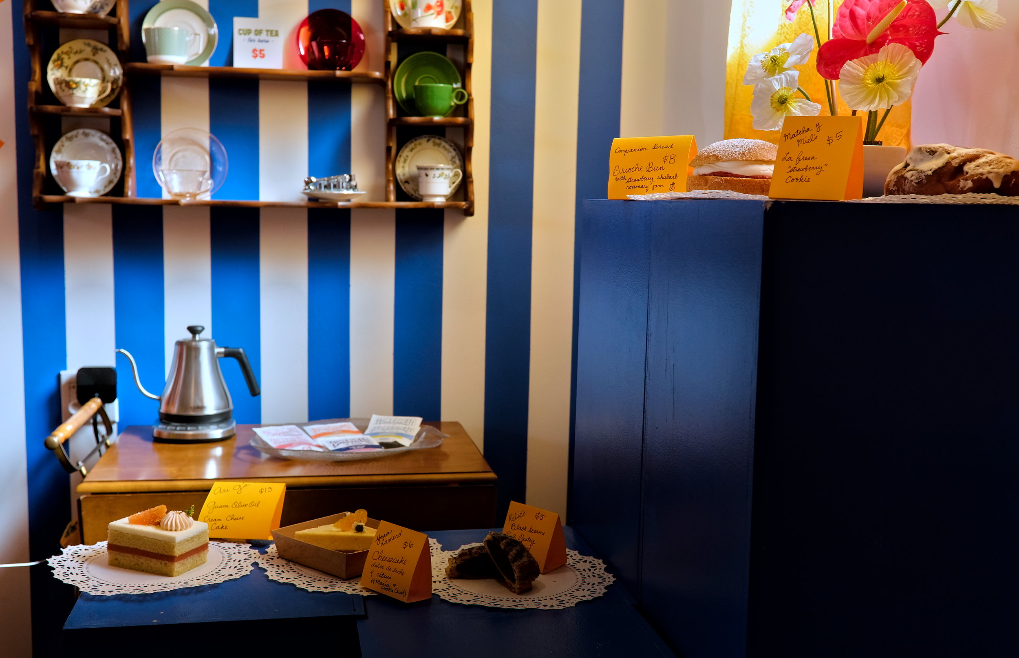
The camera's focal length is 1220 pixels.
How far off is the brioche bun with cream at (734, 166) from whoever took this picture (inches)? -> About 52.3 in.
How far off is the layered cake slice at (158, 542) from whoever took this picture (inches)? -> About 55.6 in.
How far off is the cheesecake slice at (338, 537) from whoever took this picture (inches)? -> About 56.2 in.
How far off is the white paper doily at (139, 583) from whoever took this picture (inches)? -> About 54.8 in.
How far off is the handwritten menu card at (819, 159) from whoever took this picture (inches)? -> About 45.7 in.
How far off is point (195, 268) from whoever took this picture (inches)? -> About 90.8 in.
